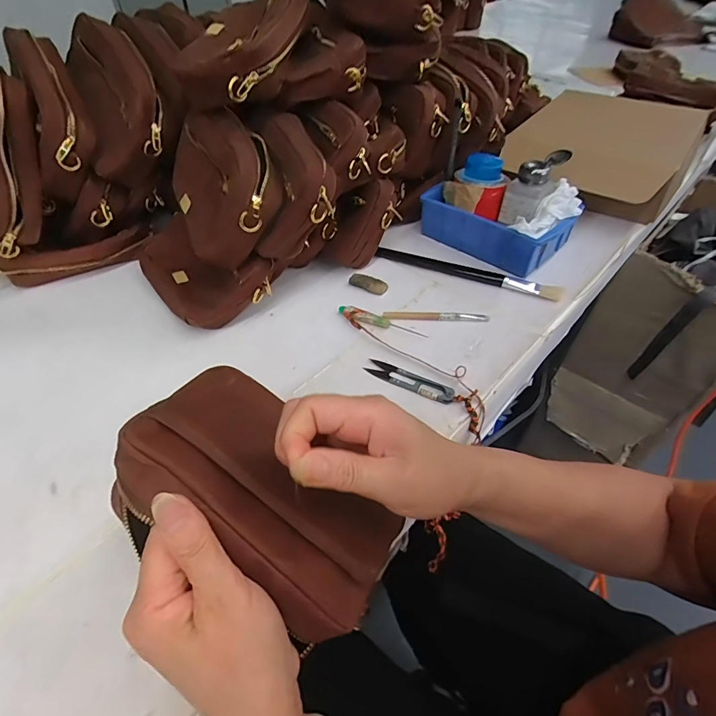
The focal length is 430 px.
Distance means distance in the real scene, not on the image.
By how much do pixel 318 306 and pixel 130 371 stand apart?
238 mm

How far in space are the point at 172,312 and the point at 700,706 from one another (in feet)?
1.899

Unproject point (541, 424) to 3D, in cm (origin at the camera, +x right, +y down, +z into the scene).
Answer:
(45.7, 16.7, 106.6)

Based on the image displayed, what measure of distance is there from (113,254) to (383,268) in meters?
0.383

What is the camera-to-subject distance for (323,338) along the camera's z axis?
1.710 ft

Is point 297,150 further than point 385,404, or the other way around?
point 297,150

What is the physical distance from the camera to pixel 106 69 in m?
0.543

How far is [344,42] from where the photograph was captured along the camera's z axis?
51.5 centimetres

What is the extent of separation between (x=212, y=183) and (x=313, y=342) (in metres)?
0.215

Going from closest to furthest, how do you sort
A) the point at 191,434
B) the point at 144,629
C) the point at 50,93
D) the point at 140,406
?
the point at 144,629 → the point at 191,434 → the point at 140,406 → the point at 50,93

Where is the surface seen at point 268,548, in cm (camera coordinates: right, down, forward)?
(-4.9, 10.4, 23.2)

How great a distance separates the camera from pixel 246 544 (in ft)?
0.751

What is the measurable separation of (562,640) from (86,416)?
543 mm

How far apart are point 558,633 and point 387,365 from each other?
327 mm

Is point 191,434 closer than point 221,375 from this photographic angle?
Yes

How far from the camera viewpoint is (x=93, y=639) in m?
0.306

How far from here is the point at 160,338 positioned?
52.2cm

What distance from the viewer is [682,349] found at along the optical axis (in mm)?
775

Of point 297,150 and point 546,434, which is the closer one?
point 297,150

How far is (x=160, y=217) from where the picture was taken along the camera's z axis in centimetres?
68.5

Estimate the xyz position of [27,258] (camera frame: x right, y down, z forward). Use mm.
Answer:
(-437, -132, 564)

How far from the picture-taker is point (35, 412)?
453 mm

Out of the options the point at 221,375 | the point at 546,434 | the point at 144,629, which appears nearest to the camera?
the point at 144,629
